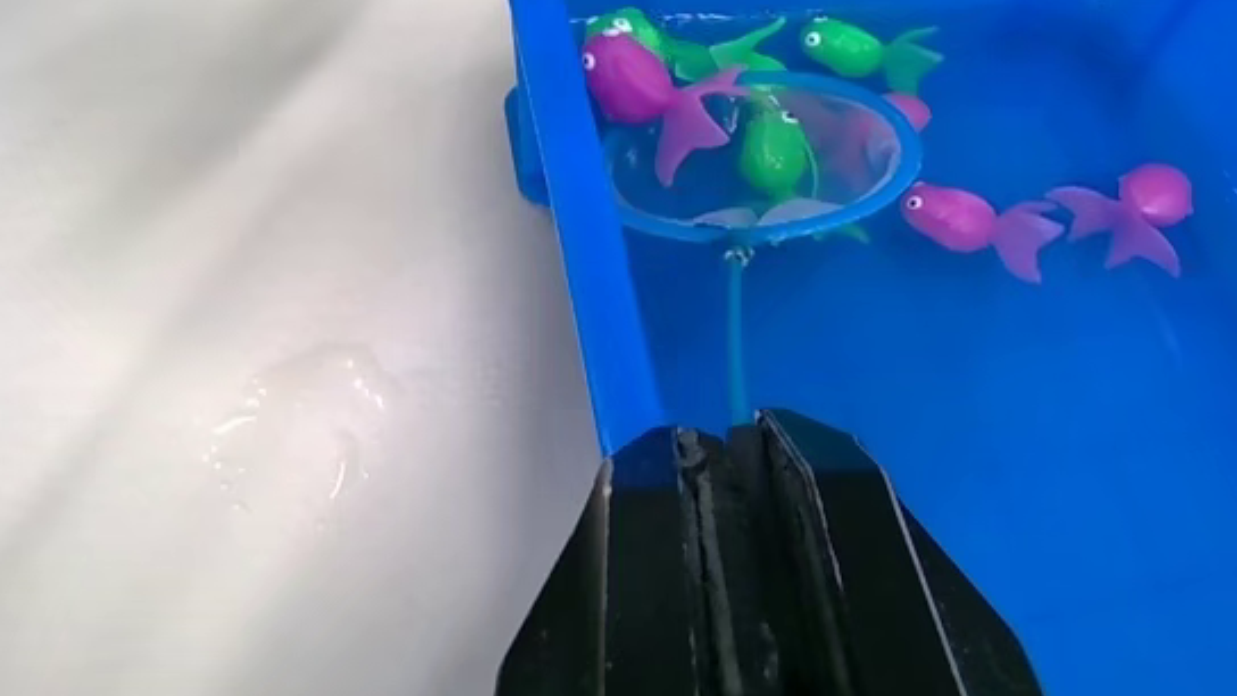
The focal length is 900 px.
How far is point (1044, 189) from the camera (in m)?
0.232
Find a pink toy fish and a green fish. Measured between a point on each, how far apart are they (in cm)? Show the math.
Pink toy fish: pixel (1156, 192), depth ~ 22.5 cm
Green fish: pixel (837, 44), depth ~ 23.9 cm
Gap in the image plane ~ 8.9 cm
Depth gap = 23.9 - 22.5 = 1.4 cm
Total distance = sqrt(gap in the image plane**2 + depth gap**2) = sqrt(8.9**2 + 1.4**2) = 9.0 cm
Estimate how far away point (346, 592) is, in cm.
18.0
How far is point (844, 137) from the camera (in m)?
0.208
